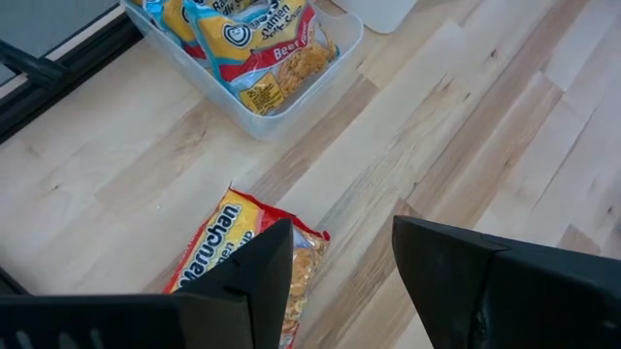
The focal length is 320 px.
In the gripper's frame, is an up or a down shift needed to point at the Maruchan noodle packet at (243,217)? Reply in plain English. For pointing at the Maruchan noodle packet at (243,217), the required vertical shift in the gripper's frame is down.
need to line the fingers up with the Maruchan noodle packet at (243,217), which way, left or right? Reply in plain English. Relative to the end effector, the Maruchan noodle packet at (243,217) falls on the left.
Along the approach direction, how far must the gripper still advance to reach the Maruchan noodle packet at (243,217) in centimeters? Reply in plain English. Depth-wise, along the approach, the Maruchan noodle packet at (243,217) lies in front of the fingers by 15.6 centimeters.
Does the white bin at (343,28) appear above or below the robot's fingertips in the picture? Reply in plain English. In the picture, the white bin at (343,28) is above the robot's fingertips.
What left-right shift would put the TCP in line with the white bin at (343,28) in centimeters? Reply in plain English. Taken left-right from the claw, the white bin at (343,28) is located 2.5 centimeters to the right.
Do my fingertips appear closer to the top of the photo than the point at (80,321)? Yes.
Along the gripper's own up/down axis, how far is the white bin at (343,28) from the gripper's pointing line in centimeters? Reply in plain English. Seen from the wrist camera, the white bin at (343,28) sits off the gripper axis vertically, at 9.6 centimeters up.
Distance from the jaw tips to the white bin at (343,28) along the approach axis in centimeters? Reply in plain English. Along the gripper's pointing direction, the white bin at (343,28) lies ahead of the fingertips by 31.7 centimeters.
